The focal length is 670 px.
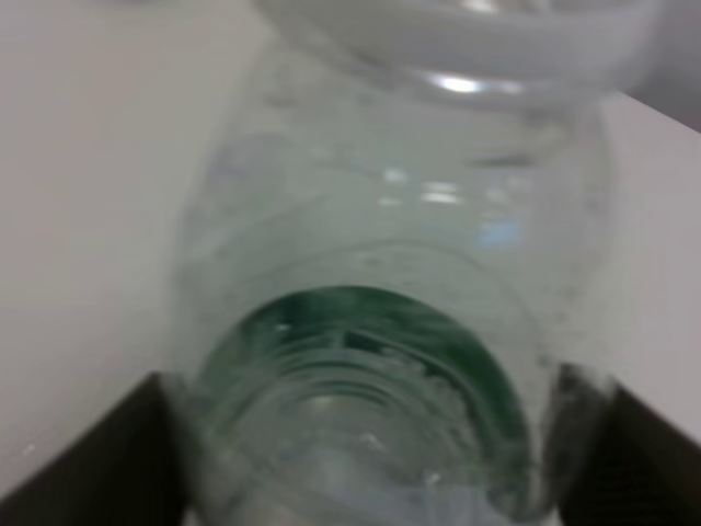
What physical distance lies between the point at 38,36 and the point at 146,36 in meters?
0.04

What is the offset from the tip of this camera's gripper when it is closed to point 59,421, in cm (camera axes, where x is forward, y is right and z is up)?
(4.3, -7.3, -0.8)

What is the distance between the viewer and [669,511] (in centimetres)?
9.1

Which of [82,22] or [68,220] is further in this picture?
[82,22]

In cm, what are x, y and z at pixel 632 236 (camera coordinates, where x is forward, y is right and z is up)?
(25.9, 10.7, 1.1)

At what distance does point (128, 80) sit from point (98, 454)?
21.0cm

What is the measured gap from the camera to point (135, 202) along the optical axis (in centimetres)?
22.1

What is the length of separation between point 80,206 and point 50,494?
15.1 cm

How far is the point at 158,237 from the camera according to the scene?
21.4 cm

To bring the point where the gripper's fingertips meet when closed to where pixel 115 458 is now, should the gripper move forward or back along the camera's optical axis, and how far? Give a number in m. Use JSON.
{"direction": "back", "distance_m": 0.024}

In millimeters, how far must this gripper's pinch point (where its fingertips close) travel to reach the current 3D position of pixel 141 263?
111

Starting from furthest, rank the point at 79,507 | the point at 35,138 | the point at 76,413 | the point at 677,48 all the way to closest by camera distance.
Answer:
1. the point at 677,48
2. the point at 35,138
3. the point at 76,413
4. the point at 79,507

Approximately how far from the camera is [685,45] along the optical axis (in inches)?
13.39

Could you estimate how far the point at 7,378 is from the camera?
0.17 meters

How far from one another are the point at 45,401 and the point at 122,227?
6.5 centimetres

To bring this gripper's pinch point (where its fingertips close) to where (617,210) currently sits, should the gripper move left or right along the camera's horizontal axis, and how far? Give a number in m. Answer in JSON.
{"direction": "right", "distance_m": 0.103}

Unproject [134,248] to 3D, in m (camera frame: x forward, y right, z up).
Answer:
(0.207, -0.068, 0.005)

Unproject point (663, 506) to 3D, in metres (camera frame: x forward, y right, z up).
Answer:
(0.093, 0.043, -0.033)

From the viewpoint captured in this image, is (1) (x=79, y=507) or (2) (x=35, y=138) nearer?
(1) (x=79, y=507)

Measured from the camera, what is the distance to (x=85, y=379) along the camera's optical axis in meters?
0.17

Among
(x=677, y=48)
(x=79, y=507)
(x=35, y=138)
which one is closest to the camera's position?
(x=79, y=507)

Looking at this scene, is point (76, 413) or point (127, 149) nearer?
point (76, 413)

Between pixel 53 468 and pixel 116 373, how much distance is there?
0.306 feet

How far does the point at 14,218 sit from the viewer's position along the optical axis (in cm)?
20.6

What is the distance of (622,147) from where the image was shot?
30.2 cm

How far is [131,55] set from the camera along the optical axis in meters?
0.28

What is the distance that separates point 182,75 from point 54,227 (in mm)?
100
